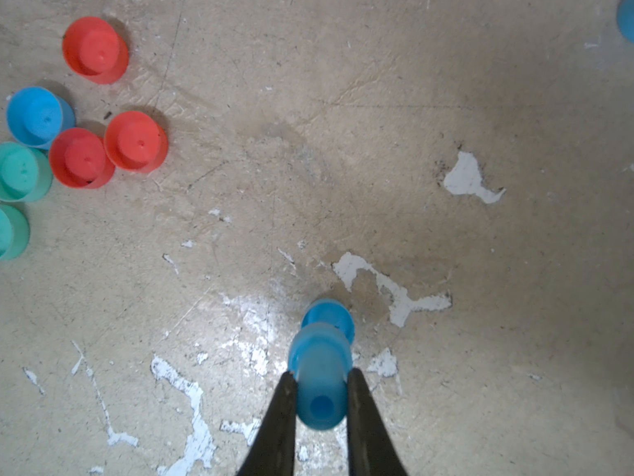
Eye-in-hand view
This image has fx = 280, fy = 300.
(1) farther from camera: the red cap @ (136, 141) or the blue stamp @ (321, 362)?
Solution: The red cap is the more distant one.
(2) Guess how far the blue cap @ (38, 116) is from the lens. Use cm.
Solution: The depth is 13.5cm.
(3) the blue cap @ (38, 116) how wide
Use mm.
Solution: Just about 27mm.
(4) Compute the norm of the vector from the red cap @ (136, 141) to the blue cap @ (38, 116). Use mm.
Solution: Roughly 49mm in a straight line.
